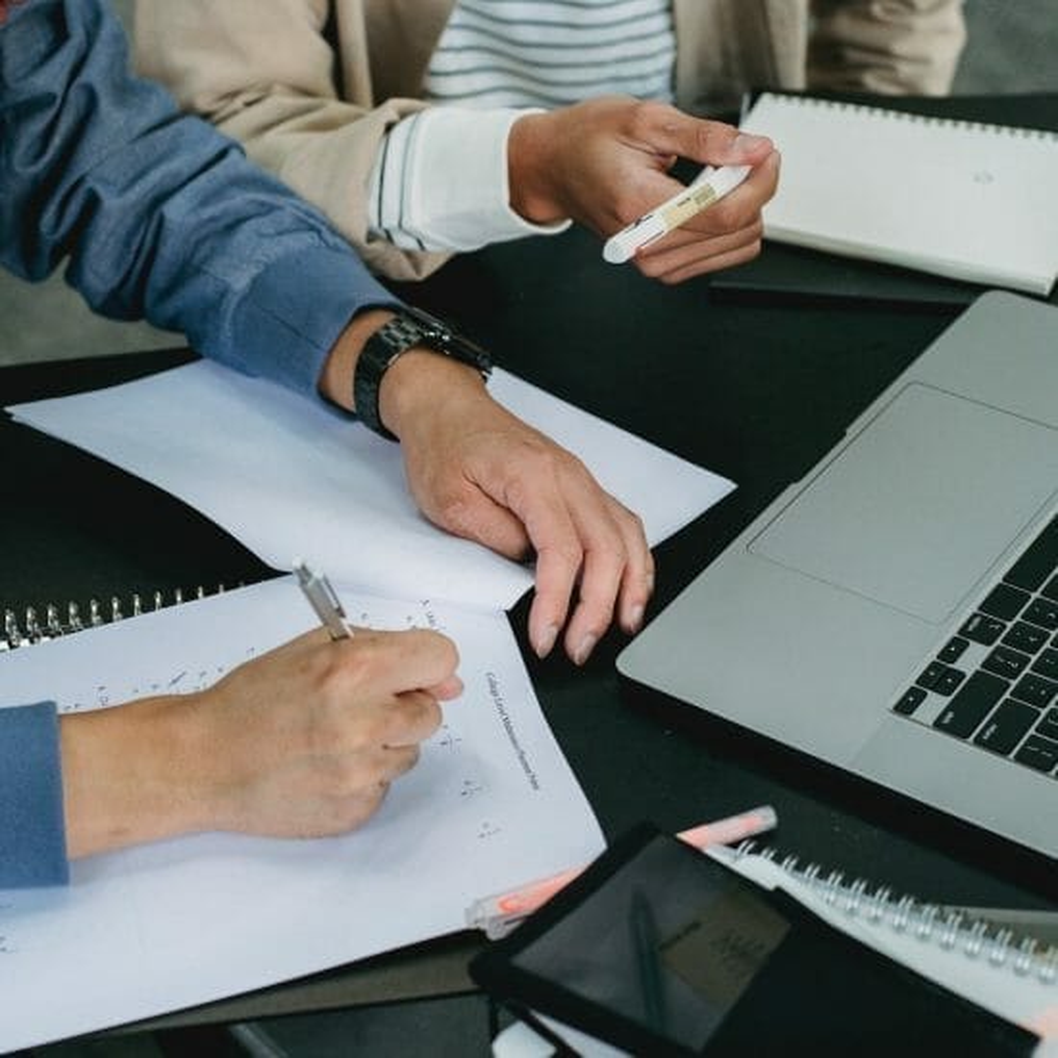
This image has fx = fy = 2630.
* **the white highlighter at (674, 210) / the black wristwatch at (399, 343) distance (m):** 0.142
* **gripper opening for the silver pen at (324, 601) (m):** 0.010
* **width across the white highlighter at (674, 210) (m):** 0.011
